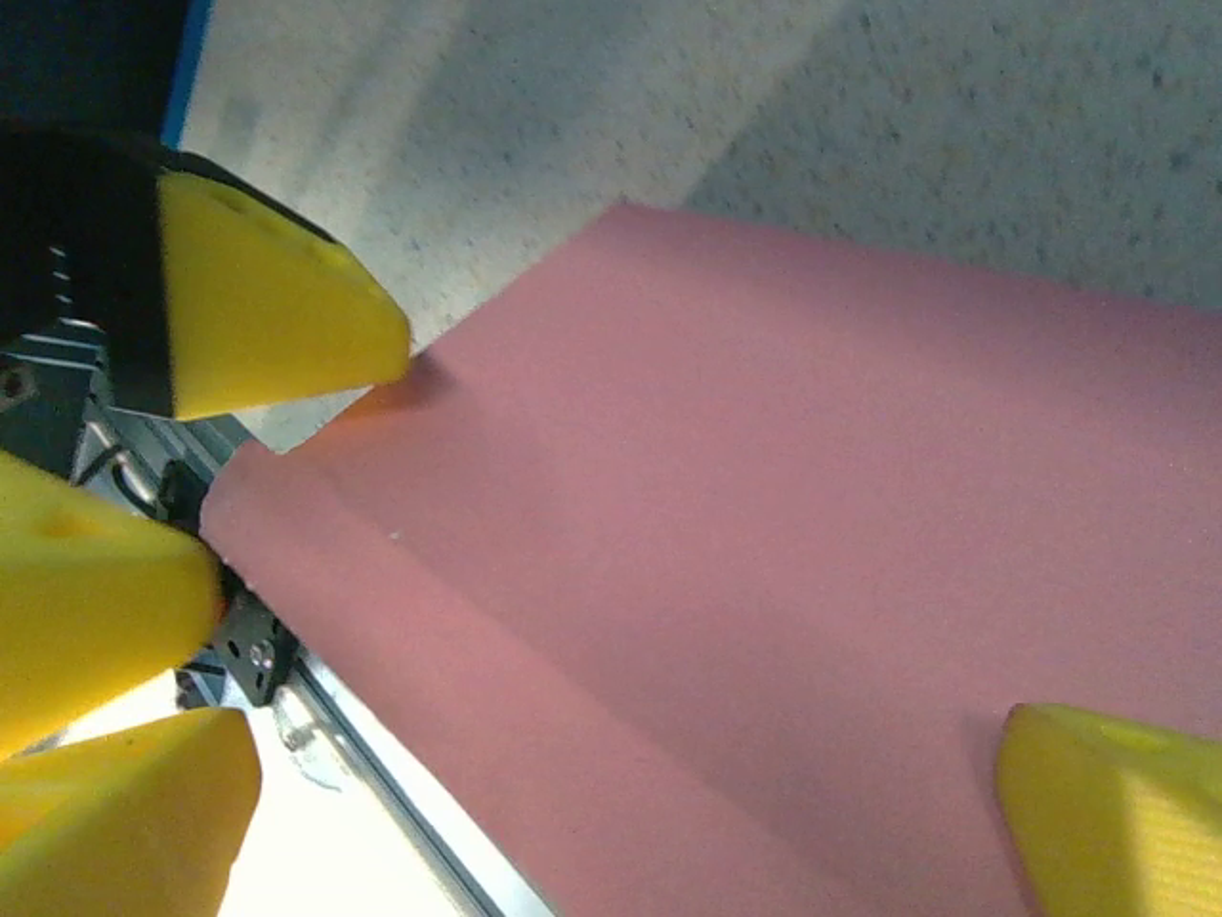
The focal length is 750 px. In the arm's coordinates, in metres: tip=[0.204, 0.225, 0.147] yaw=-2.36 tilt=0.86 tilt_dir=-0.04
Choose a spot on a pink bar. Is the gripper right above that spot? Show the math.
Pink bar: pixel (707, 553)
Going straight down, the gripper lands at: (735, 710)
Offset right in the image ≈ -0.014 m
Offset up in the image ≈ 0.024 m
Image right, in the arm's axes = (cos(yaw), sin(yaw)) = (cos(-2.36), sin(-2.36)) = (-0.710, -0.704)
Image up, in the arm's axes = (-sin(yaw), cos(yaw)) = (0.704, -0.710)
Move = offset right × image right + offset up × image up = -0.014 × (-0.710, -0.704) + 0.024 × (0.704, -0.710) = (0.027, -0.007) m
Target = tip + move = (0.204, 0.225) + (0.027, -0.007) = (0.231, 0.218) m
Length of the move = √(0.027² + (-0.007)²) = 0.028 m
Lined up (within 0.02 m)? 0.028 ≥ 0.02, so no
